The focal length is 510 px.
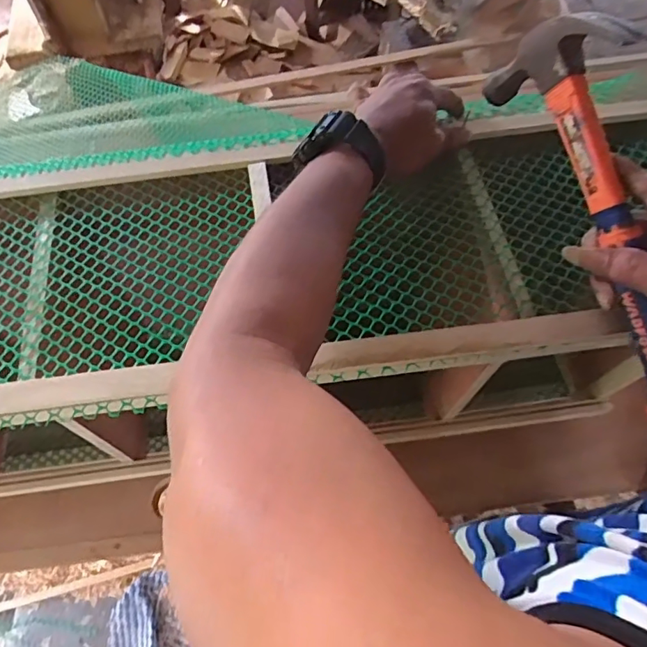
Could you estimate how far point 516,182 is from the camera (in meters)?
0.501

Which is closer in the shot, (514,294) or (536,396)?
(514,294)

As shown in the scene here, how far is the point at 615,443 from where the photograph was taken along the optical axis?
740 millimetres

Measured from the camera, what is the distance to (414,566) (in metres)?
0.145

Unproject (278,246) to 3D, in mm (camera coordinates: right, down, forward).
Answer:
(-29, -49, 316)

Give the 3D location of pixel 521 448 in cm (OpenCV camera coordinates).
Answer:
(26.6, 16.9, 72.5)

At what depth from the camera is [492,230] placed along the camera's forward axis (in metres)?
0.475

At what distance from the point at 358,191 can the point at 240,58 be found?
6.915 feet

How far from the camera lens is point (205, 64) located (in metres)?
2.105

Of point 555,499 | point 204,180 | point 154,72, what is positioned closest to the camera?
point 204,180

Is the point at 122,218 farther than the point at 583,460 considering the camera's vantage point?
No

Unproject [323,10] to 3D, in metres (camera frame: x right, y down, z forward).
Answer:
(-0.007, -1.539, 2.442)

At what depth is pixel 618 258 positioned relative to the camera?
0.379 metres

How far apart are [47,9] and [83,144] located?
3.996 feet

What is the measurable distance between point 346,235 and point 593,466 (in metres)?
0.573

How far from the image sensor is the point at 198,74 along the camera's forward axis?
2.085m

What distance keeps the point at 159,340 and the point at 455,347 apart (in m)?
0.240

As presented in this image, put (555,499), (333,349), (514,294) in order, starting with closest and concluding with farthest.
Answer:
(333,349)
(514,294)
(555,499)

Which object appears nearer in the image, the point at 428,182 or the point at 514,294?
the point at 514,294

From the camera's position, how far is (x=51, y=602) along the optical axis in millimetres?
1414

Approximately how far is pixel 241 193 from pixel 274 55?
2.013 meters

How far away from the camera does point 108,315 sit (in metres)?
0.421

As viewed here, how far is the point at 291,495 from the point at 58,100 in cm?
222.6
